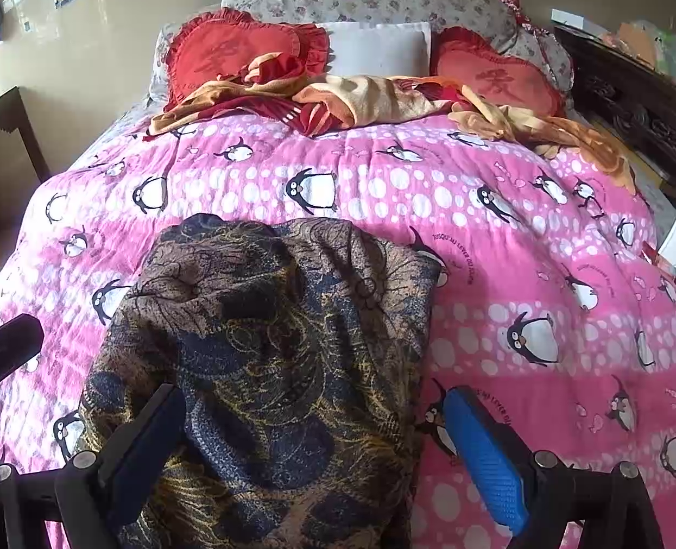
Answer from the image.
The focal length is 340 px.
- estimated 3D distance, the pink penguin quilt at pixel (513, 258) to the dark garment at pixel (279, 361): 9 in
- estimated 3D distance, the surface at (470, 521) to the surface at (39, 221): 24 in
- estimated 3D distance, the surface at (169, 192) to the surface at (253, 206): 4 in
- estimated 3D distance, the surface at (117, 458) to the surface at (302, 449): 5 in
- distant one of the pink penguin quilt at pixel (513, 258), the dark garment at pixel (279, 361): the pink penguin quilt
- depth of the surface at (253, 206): 13 in
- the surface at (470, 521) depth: 6 in
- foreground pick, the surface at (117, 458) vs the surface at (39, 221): the surface at (117, 458)
